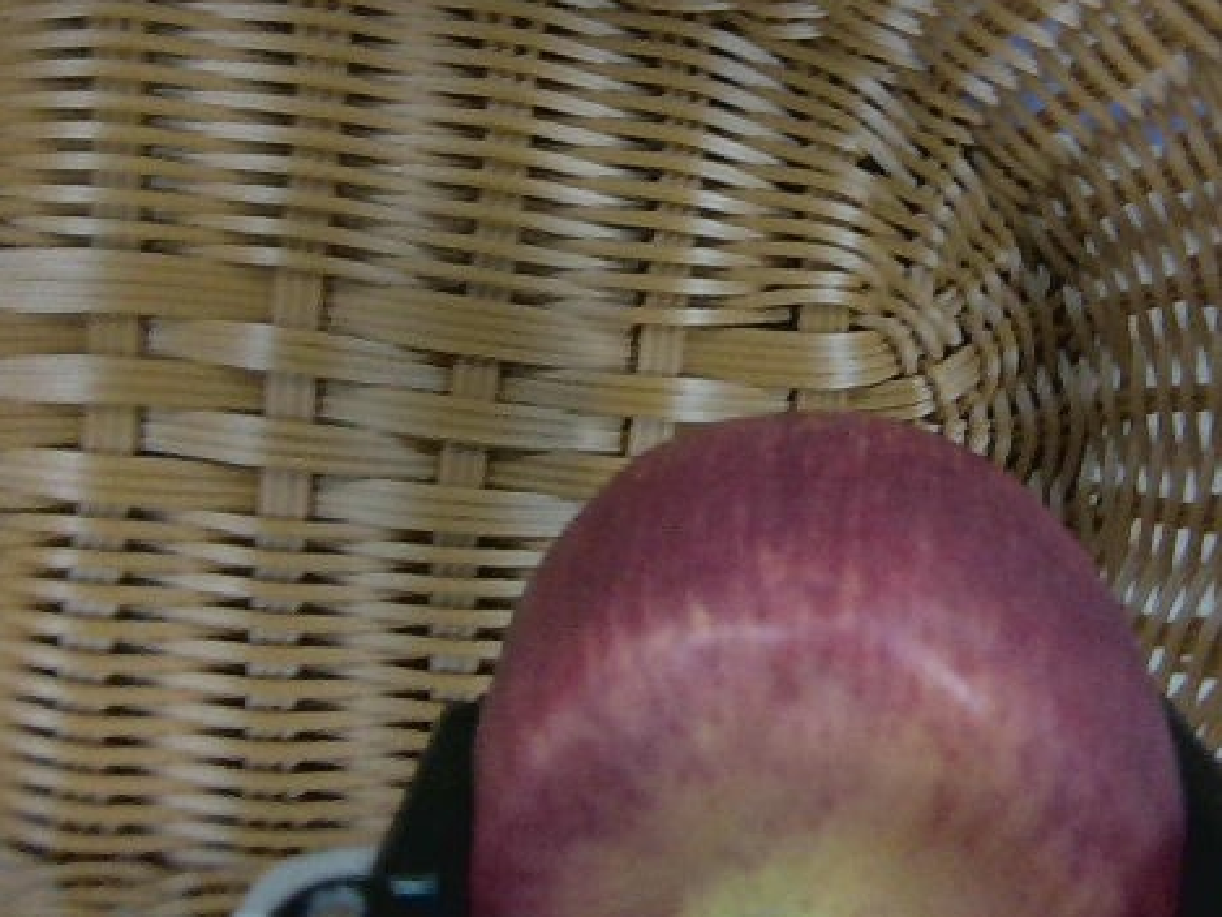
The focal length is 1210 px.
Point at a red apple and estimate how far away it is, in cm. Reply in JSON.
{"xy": [822, 689], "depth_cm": 10.8}
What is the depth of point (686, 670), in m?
0.110
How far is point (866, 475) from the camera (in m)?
0.129
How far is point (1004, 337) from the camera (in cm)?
25.5
